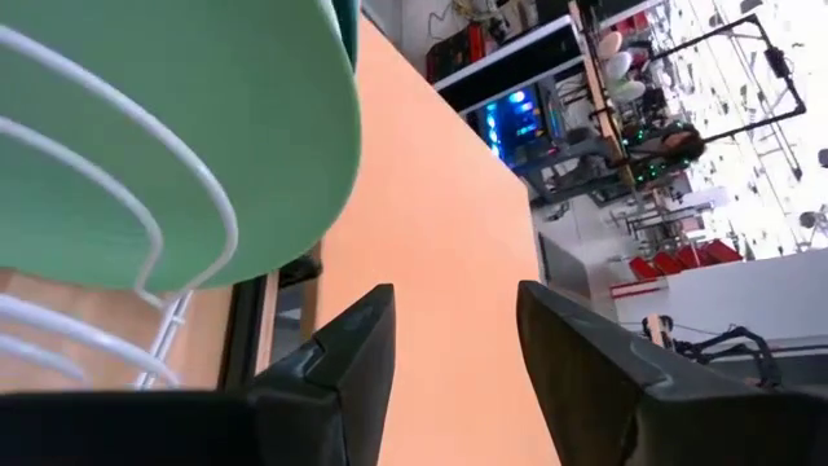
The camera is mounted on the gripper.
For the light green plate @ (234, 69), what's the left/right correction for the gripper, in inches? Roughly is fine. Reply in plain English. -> The left/right gap between the gripper fingers and the light green plate @ (234, 69) measures 3 inches left.
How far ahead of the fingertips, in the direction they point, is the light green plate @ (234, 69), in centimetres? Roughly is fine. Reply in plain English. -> The axial distance from the jaws to the light green plate @ (234, 69) is 8 centimetres.
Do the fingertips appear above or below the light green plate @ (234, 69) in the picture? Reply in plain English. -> In the picture, the fingertips are below the light green plate @ (234, 69).
